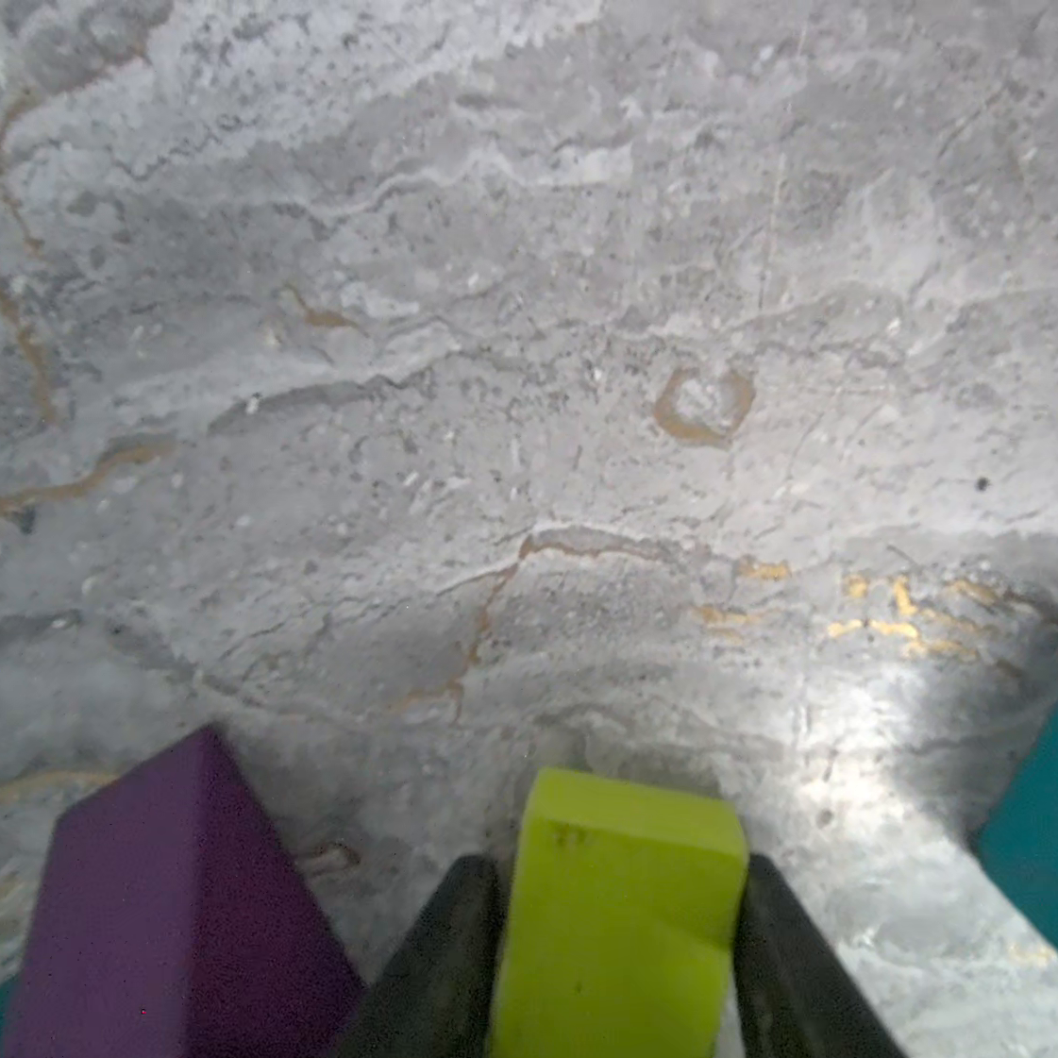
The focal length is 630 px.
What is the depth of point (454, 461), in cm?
9.3
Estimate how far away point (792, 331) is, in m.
0.091
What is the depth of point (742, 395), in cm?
9.2
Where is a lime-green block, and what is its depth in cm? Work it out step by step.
Position in the image: (632, 859)
Opposite edges: (503, 948), (728, 984)
Size in the image = √((728 - 503)² + (984 - 948)²) = 228 px
True size ≈ 2.9 cm
Depth = focal length · true size / size in the image = 630 · 2.9 / 228 = 8.0 cm
